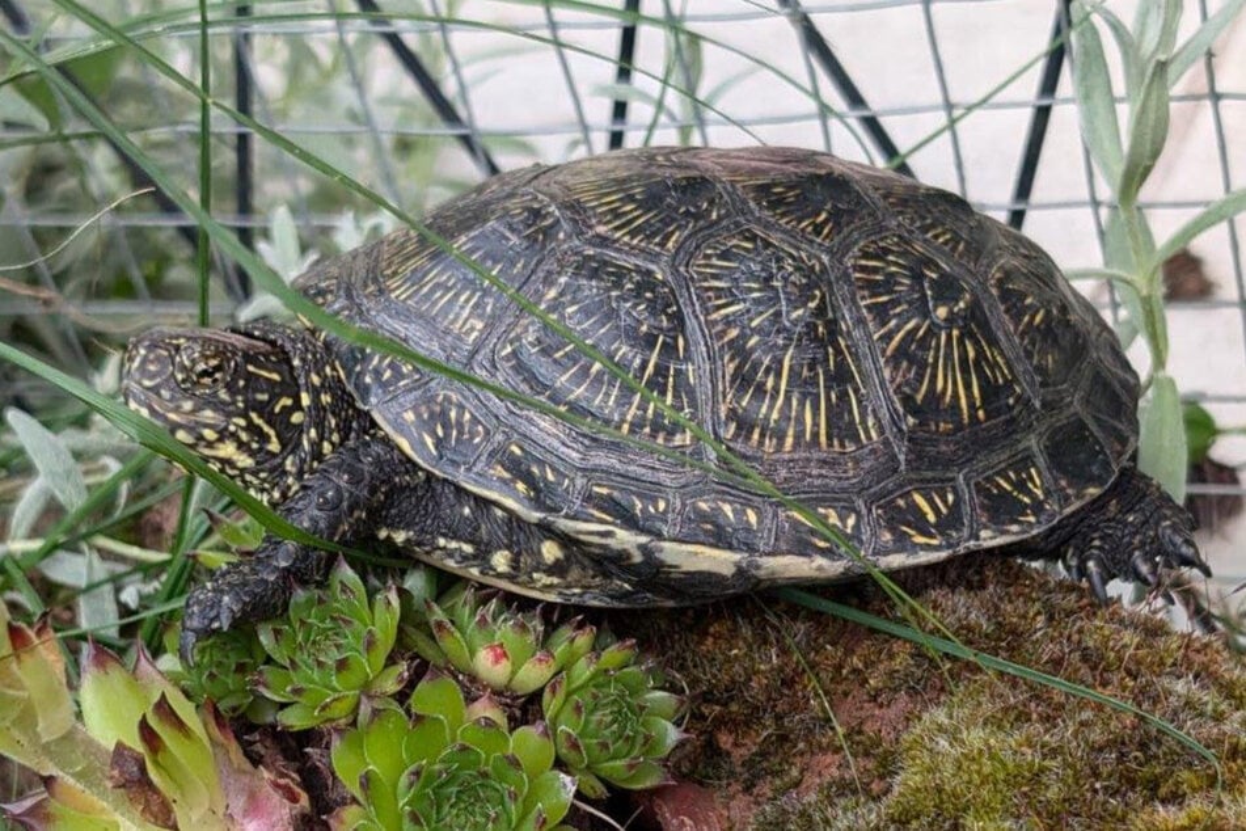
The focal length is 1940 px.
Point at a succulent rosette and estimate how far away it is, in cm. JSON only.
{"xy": [448, 770], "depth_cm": 29.6}
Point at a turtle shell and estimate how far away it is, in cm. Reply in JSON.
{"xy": [744, 351], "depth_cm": 34.8}
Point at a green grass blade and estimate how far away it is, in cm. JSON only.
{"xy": [999, 667], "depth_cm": 32.3}
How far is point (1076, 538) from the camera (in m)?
0.373
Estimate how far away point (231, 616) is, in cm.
32.6
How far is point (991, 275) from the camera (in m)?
0.367
